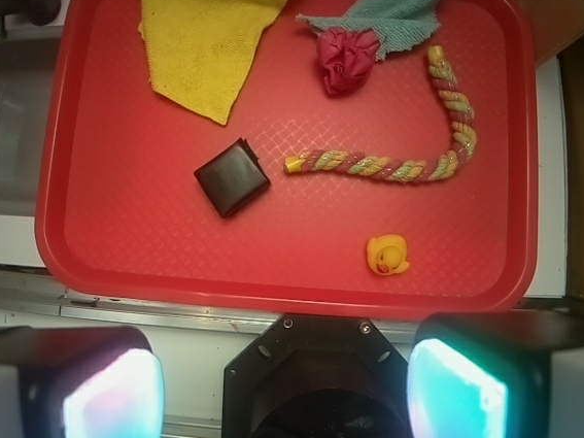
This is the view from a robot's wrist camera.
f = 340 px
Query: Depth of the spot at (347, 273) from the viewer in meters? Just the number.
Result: 0.281
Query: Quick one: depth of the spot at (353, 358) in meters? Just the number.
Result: 0.250
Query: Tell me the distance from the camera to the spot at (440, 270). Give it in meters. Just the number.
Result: 0.283
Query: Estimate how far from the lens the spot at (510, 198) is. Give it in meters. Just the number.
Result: 0.287
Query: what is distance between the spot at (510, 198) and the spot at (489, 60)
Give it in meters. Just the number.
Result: 0.124
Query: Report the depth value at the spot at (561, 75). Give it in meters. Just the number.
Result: 0.306
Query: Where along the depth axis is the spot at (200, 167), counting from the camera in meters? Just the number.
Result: 0.262
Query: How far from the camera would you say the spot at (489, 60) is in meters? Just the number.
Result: 0.297
